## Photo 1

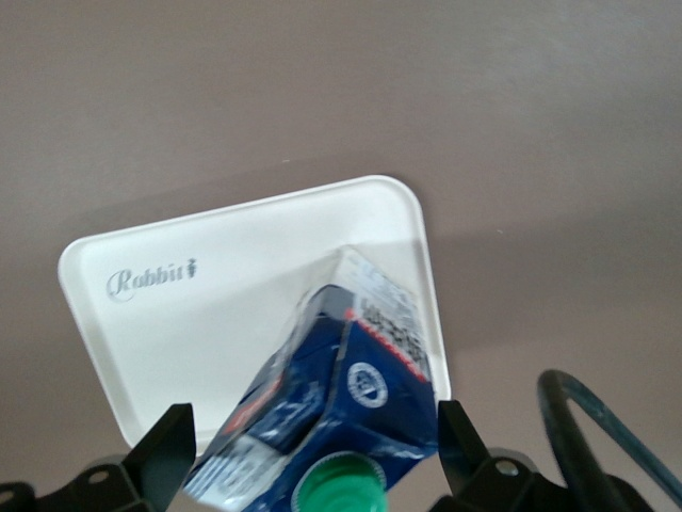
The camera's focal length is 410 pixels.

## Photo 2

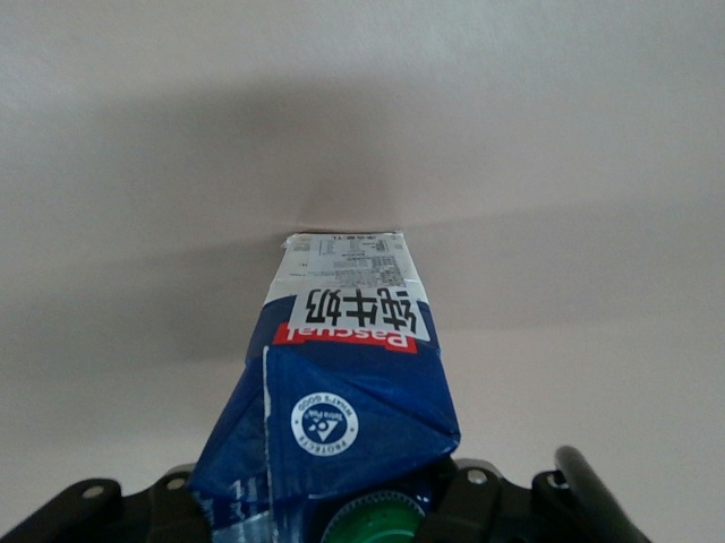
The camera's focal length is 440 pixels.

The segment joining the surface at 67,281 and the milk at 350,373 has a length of 25.5cm.
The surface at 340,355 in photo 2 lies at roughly 14.5cm from the camera.
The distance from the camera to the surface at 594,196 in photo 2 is 27.4cm.
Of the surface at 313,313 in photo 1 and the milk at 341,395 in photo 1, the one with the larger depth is the surface at 313,313 in photo 1.
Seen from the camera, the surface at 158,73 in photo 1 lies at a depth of 30.5cm.
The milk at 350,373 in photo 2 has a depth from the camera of 13.6cm.
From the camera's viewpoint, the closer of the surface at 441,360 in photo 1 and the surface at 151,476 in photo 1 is the surface at 151,476 in photo 1.
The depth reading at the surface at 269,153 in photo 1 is 31.4cm.
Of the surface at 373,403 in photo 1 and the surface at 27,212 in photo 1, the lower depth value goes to the surface at 373,403 in photo 1.
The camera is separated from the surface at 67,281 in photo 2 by 29.5cm.
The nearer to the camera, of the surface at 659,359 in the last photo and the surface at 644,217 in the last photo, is the surface at 644,217 in the last photo.
